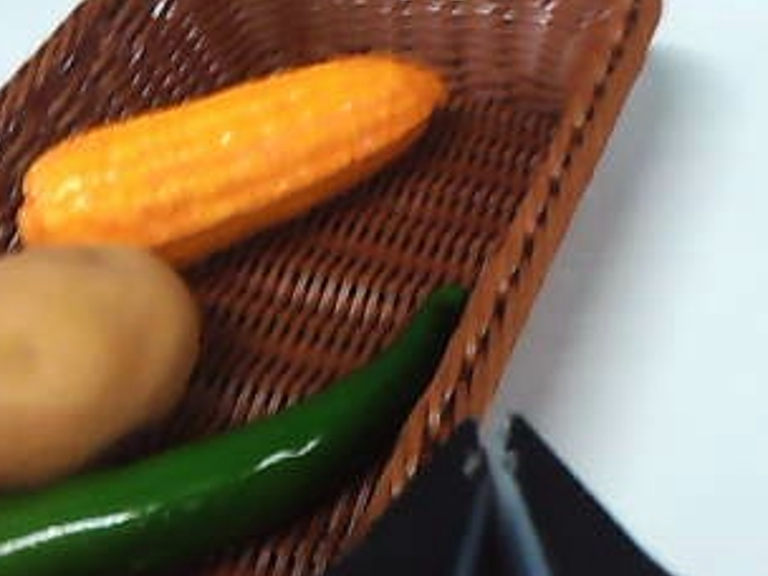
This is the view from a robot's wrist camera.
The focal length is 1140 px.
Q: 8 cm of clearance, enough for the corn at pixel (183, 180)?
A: yes
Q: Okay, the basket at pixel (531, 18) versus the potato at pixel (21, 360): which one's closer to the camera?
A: I'd say the potato.
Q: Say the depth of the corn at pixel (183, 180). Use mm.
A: The depth is 343 mm.
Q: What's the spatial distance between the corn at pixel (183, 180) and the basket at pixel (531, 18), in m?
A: Somewhere around 0.138 m.
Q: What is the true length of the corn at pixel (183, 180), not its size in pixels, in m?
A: close to 0.138 m
